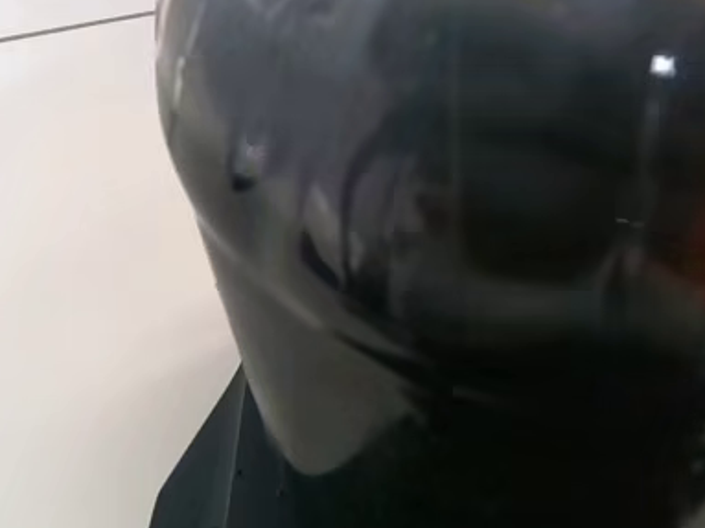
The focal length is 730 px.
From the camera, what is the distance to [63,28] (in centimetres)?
23.0

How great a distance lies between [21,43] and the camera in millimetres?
222

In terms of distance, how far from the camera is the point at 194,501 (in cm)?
6.5

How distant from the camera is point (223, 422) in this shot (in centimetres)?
7.3

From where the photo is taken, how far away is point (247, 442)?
0.07 metres

